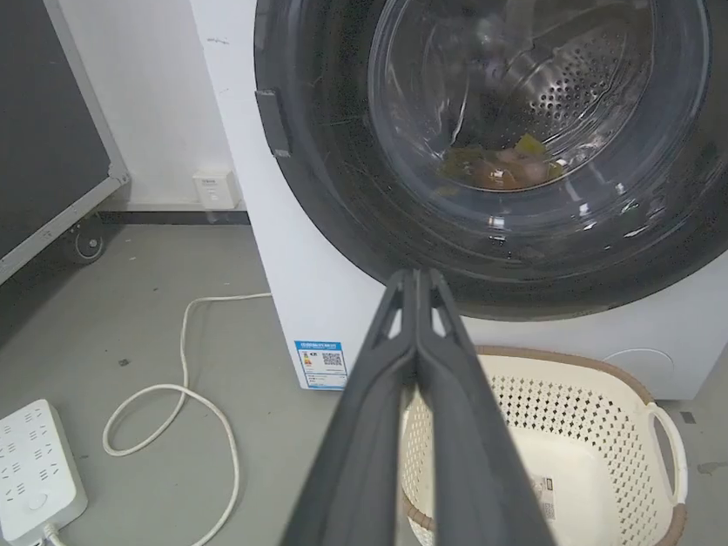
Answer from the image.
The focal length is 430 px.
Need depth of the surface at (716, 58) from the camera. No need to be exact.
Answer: roughly 318 mm
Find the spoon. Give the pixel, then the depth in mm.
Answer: I can't see the spoon here.
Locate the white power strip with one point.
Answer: (32, 475)
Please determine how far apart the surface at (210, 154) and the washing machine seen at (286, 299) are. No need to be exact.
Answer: roughly 695 mm
